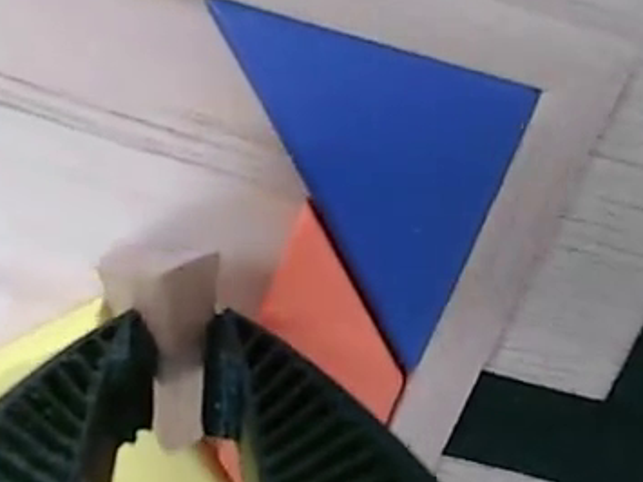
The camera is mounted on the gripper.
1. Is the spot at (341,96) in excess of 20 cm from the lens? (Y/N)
N.
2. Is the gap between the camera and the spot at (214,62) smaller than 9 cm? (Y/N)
N.
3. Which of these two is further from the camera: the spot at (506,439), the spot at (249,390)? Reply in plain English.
The more distant is the spot at (506,439).
